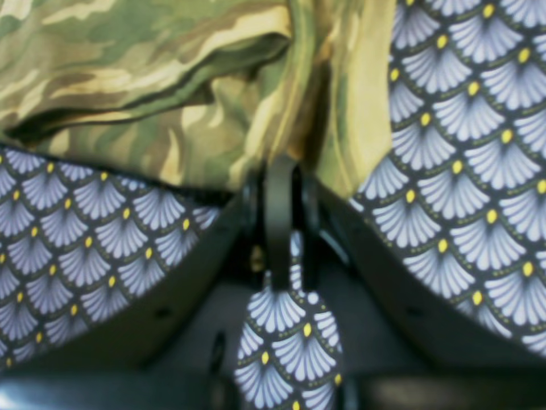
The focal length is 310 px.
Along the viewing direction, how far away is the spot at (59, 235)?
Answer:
19.4 cm.
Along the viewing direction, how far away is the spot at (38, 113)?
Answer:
19.3 cm.
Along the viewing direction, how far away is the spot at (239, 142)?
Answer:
16.8 cm.
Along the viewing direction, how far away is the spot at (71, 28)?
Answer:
19.9 cm.
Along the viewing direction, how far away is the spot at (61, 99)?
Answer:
19.7 cm.
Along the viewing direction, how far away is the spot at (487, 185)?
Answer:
14.4 cm.
